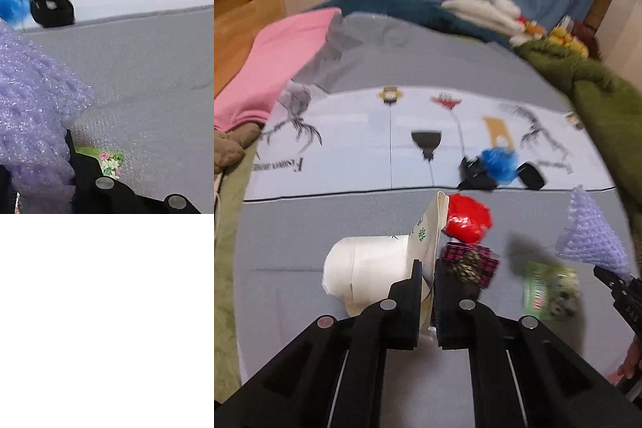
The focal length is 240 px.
Given the point at (x=18, y=41) and the point at (x=125, y=198), return the one farther from the camera. Format: JSON
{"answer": "point at (x=18, y=41)"}
How far into the scene is the point at (x=68, y=107), counting from the camera, in inches? Format: JSON
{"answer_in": 5.8}
Less than 3.7 inches from the camera: is that where the point at (x=192, y=198) is? Format: JSON
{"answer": false}
Determine whether the point at (x=87, y=201) or the point at (x=129, y=70) is closer to the camera. Format: JSON
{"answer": "point at (x=87, y=201)"}
